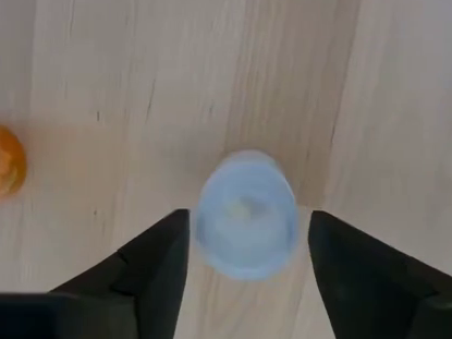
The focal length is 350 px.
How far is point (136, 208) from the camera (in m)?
0.169
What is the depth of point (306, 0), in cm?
14.8
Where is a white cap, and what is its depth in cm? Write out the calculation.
Pixel: (245, 219)
Edges: (196, 215), (296, 215)
Span in pixels = 296 - 196 = 100 px
Real span ≈ 3.0 cm
Depth = focal length · real span / span in pixels = 350 · 3.0 / 100 = 10.5 cm
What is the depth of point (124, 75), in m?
0.160
